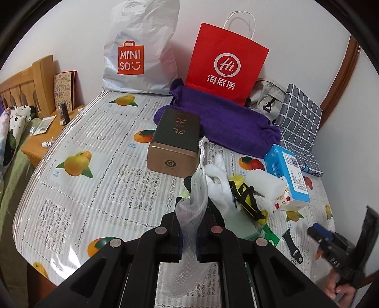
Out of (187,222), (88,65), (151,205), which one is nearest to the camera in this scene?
(187,222)

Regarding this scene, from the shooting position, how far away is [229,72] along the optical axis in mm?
386

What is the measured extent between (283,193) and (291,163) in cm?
9.9

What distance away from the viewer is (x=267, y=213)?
0.737 feet

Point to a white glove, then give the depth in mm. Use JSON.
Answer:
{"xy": [218, 185], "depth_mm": 219}

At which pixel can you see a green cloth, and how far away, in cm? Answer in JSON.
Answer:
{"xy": [239, 222], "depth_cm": 20.3}

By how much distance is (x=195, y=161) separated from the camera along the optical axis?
0.755 feet

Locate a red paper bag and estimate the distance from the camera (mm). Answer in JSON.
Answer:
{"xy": [225, 61], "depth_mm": 360}

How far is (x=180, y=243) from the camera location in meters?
0.070

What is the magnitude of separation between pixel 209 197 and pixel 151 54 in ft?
1.203

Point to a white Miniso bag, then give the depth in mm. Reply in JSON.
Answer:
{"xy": [140, 49], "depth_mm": 274}

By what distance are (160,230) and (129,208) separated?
0.155m

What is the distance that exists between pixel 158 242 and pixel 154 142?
17.3 cm

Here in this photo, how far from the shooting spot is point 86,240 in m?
0.154

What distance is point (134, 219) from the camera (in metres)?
0.198

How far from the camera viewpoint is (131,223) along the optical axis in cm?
19.3

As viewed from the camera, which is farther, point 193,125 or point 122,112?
point 122,112

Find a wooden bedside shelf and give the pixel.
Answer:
(36, 147)

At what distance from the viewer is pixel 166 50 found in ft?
1.001

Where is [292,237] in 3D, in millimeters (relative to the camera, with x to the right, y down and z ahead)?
(234, 162, 234)

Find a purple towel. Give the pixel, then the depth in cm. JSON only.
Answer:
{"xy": [225, 118], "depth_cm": 43.6}

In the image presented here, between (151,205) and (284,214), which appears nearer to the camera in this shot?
(151,205)

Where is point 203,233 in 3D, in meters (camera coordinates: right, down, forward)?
(0.009, 0.038, 0.074)
